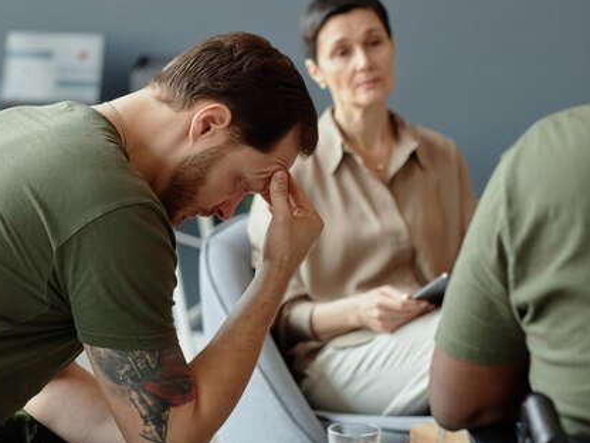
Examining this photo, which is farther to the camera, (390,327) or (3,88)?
(3,88)

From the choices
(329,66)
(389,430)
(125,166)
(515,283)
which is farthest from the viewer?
(329,66)

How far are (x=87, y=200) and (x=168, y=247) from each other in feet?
0.38

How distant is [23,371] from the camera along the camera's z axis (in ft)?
5.70

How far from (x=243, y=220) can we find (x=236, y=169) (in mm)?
1107

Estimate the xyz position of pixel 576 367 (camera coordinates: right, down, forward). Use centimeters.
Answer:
(28, 14, 135)

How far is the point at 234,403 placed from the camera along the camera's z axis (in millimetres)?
1757

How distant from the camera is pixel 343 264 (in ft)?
9.17

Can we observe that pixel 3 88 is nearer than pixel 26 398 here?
No

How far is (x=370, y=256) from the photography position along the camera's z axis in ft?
9.22

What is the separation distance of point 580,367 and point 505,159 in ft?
0.71

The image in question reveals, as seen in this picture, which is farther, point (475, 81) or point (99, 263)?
point (475, 81)

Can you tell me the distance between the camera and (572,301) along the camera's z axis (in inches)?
52.6

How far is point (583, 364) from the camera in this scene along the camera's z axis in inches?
53.0

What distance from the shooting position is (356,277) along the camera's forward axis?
280 centimetres

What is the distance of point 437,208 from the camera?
2.90m

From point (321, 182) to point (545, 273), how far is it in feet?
4.95

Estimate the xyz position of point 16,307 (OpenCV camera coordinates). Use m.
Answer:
(-0.34, 0.11, 1.67)

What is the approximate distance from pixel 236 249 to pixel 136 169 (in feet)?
3.31

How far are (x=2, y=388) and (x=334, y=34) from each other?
4.80 feet

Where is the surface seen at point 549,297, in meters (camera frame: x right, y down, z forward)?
(0.25, 0.07, 1.35)

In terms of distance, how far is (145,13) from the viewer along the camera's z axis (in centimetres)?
429

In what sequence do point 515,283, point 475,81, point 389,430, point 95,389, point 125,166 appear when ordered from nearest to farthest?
point 515,283
point 125,166
point 95,389
point 389,430
point 475,81
